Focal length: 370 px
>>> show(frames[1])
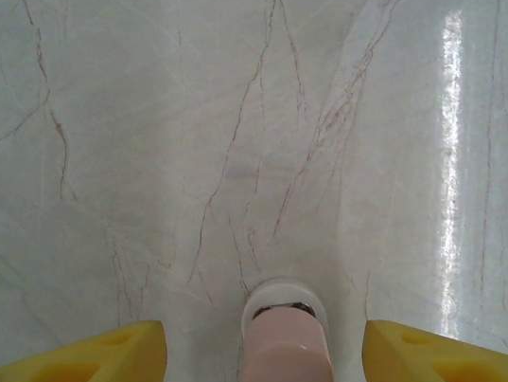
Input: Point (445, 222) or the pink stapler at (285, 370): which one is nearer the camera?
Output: In the depth comparison of point (445, 222) and the pink stapler at (285, 370), the closer one is the pink stapler at (285, 370).
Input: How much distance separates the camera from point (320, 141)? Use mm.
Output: The range from the camera to point (320, 141) is 122 millimetres.
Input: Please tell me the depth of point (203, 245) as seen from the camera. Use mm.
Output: Point (203, 245) appears at a camera distance of 125 millimetres.
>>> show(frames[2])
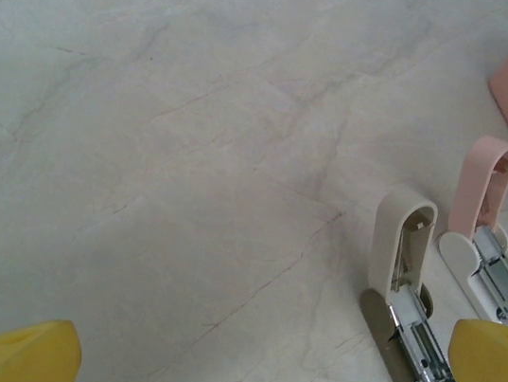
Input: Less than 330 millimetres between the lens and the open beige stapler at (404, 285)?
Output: yes
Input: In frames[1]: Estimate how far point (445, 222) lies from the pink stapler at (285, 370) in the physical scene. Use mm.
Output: The distance separating the pink stapler at (285, 370) and point (445, 222) is roughly 78 millimetres.
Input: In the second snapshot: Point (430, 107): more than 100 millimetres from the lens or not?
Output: yes
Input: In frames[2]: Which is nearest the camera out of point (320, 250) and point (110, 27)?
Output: Of point (320, 250) and point (110, 27), the one in front from the camera's view is point (320, 250).
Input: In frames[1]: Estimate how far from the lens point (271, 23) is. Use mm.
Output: The distance from the camera to point (271, 23) is 122 millimetres.
